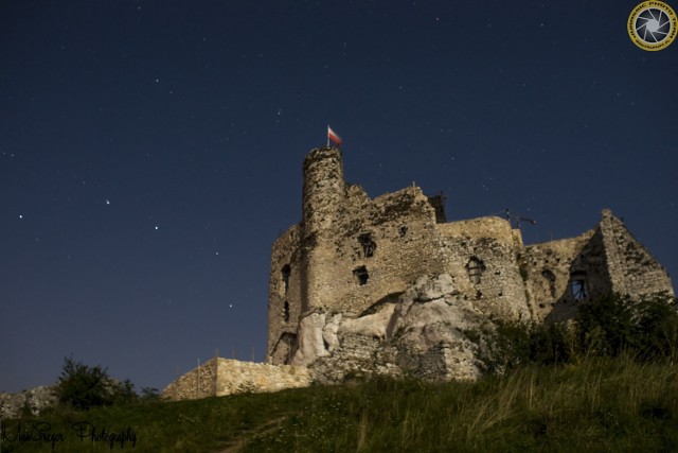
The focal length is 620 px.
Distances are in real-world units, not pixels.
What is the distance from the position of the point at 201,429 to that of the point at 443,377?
12758mm

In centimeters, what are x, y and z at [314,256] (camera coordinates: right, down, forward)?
(-136, 162, 3400)

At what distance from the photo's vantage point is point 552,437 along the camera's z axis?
10750 millimetres

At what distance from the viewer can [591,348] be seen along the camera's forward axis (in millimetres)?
17922

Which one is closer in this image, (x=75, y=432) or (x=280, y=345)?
(x=75, y=432)

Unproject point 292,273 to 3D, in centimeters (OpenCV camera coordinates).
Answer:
(-270, 273, 3647)

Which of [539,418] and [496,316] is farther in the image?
[496,316]

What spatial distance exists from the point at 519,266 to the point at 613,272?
454 cm

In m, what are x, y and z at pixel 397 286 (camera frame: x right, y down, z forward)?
(2.94, 3.02, 31.11)

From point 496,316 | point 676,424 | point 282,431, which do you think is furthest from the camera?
point 496,316

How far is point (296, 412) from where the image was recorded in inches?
606

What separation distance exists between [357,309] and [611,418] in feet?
69.1

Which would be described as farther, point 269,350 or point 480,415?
point 269,350

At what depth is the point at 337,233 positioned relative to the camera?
1342 inches

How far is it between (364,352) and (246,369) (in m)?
6.83

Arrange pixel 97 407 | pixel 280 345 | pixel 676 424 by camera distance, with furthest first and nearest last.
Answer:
pixel 280 345 > pixel 97 407 > pixel 676 424

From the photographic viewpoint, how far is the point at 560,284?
105 feet

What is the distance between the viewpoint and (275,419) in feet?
49.7

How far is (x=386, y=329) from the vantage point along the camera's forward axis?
99.7 feet

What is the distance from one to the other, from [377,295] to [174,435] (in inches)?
712

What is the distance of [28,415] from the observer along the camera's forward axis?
21.0m

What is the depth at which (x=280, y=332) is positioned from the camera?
36.0m

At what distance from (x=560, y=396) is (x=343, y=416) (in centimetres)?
459
